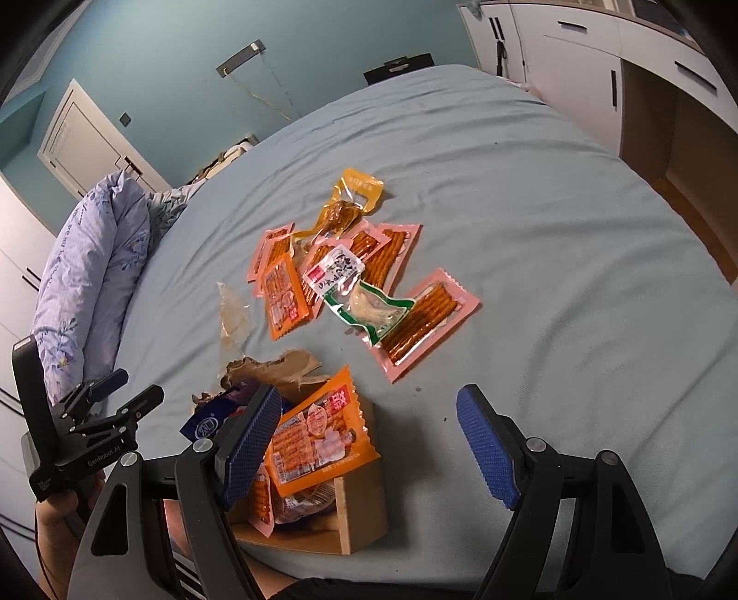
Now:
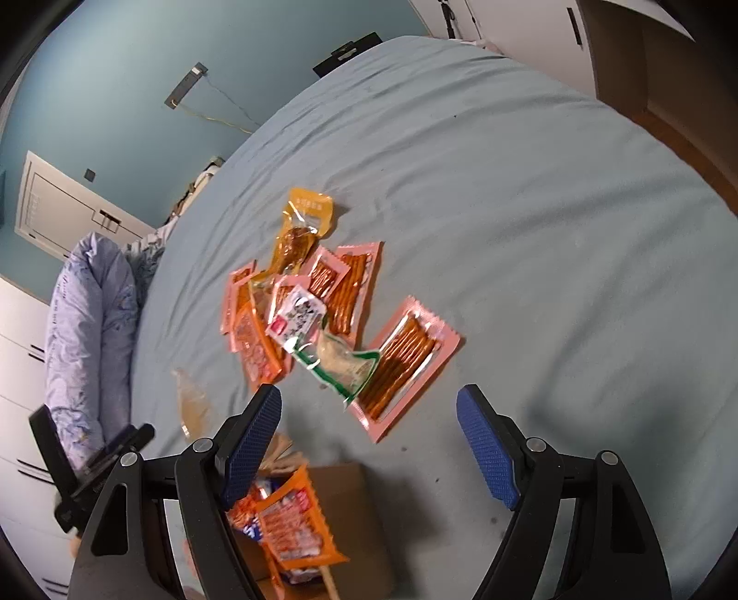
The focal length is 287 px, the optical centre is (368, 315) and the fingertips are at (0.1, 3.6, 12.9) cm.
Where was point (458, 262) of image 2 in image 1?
[483, 250]
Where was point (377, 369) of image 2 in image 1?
[404, 320]
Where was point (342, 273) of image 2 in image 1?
[383, 243]
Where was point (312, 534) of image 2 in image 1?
[341, 435]
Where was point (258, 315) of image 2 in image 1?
[294, 266]
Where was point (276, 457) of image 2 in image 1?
[305, 373]
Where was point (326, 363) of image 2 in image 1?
[358, 309]
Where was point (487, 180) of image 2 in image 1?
[514, 196]
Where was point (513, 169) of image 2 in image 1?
[537, 192]
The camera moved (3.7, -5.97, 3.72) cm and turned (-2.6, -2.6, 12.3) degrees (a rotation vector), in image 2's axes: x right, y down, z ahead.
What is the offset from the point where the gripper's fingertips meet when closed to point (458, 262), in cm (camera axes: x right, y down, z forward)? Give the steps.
Same point in image 1: (483, 250)
Lens distortion: too large to triangulate
Estimated depth ≈ 22.2 cm
Right of the camera ≈ 7.3 cm
Down from the camera ≈ -4.2 cm
Offset = (right, down, depth) − fingertips = (7.3, -4.2, 22.2) − (0.1, 3.6, 12.9) = (7.2, -7.8, 9.3) cm
Between the fingers? no
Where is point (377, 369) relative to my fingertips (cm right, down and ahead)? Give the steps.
Same point in image 1: (404, 320)
Lens distortion: small
Corrected for the turn = (404, 320) rotated by (2.6, 2.6, -12.3) degrees = (416, 298)
Parallax in y = 298 − 369 = -71 px
Pixels from centre = 298 − 315 = -17 px
Depth = (focal length × move down − pixels from centre × move ahead) ÷ parallax = (287 × (-5.97) − (-17) × 3.72) ÷ (-71) = (-1713.39 − (-63.24)) ÷ (-71) = -1650.15 ÷ (-71) = 23.2 cm
Right of the camera ≈ 0.8 cm
Down from the camera ≈ 4.5 cm
Offset = (right, down, depth) − fingertips = (0.8, 4.5, 23.2) − (0.1, 3.6, 12.9) = (0.7, 0.9, 10.3) cm
Between the fingers? no
